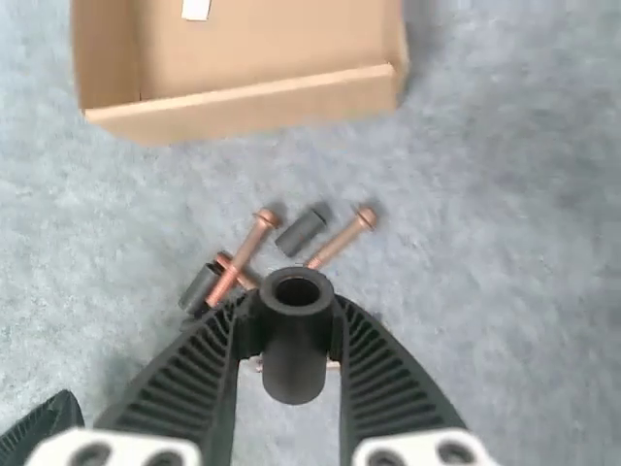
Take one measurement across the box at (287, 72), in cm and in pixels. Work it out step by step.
Real span ≈ 19.8 cm
Edge pixels: (75, 72), (406, 72)
Span in the image = 406 − 75 = 331 px
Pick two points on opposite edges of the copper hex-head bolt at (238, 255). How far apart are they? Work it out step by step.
Real span ≈ 7.4 cm
Edge pixels: (205, 300), (272, 213)
Span in the image = √((272 − 205)² + (300 − 213)²) = 110 px
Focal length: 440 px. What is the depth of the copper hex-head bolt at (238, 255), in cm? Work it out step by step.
Distance from the camera = focal length × real span / span in the image = 440 × 7.4 / 110 = 29.6 cm
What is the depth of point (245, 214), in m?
0.311
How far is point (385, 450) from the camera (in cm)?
7.4
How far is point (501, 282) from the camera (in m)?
0.282
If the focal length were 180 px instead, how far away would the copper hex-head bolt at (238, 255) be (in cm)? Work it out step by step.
Distance from the camera = focal length × real span / span in the image = 180 × 7.4 / 110 = 12.1 cm
